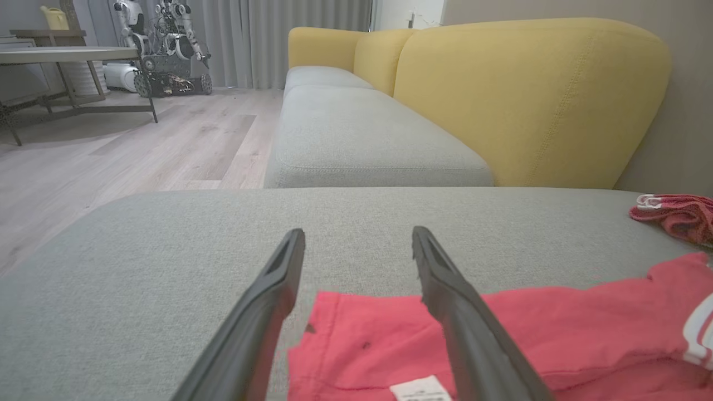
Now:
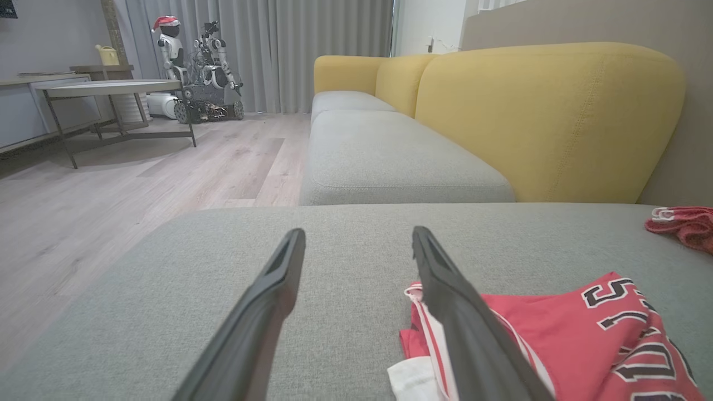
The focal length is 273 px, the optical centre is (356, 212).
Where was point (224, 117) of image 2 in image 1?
[191, 91]
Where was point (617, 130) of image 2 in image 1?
[601, 112]
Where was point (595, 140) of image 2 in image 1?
[579, 122]
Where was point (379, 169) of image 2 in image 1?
[352, 149]
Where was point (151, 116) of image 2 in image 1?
[109, 88]
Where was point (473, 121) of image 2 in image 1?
[453, 100]
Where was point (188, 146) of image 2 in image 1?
[149, 122]
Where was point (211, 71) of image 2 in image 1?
[175, 40]
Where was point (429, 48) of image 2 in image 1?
[409, 23]
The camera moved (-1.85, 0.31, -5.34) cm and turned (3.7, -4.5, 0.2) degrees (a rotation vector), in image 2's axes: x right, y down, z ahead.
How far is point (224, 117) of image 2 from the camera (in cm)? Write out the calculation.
In image 1: (191, 91)
Lens distortion: small
Corrected for the turn = (191, 91) rotated by (-3.7, 4.5, -0.2) degrees = (222, 117)
Parallax in x = 222 - 224 = -2 px, too small to triangulate
Depth by eye: about 297.7 cm
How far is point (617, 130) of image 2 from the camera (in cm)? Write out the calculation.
In image 1: (601, 112)
Lens distortion: too large to triangulate
Depth by eye: about 58.9 cm
